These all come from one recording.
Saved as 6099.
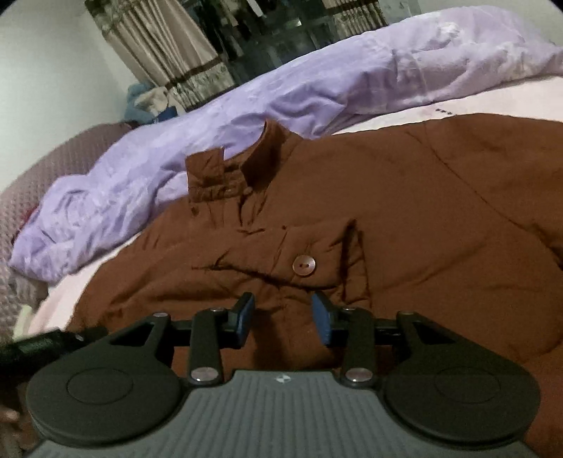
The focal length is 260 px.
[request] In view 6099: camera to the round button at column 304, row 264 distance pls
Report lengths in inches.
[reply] 6.7 inches
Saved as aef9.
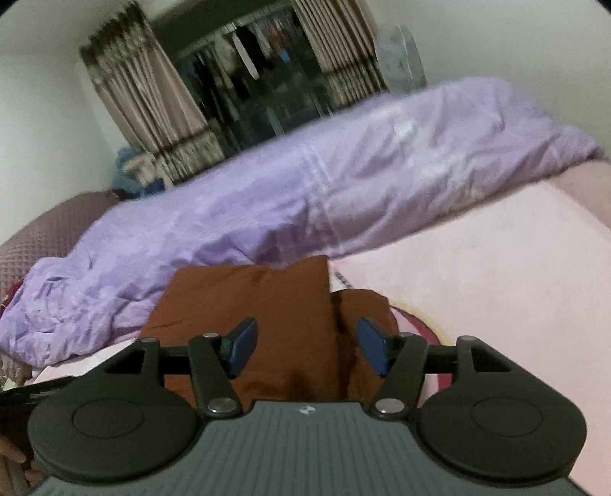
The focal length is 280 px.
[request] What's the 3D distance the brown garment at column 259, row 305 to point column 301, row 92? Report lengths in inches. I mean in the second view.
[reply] 127.9 inches
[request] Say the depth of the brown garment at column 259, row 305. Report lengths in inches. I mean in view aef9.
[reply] 8.9 inches
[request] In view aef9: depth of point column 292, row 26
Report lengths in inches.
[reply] 88.1 inches
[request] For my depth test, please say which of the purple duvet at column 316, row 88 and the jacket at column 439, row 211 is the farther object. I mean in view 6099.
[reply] the purple duvet
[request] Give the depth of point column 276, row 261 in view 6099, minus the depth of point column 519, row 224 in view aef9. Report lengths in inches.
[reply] -4.1 inches
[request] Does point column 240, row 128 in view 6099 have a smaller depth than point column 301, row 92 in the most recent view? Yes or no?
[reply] yes
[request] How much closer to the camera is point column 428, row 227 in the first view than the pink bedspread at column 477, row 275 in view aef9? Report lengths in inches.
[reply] 4.6 inches
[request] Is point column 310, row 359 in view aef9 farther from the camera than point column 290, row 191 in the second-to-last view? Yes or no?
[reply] no
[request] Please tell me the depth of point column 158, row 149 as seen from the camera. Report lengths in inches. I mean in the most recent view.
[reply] 82.0 inches
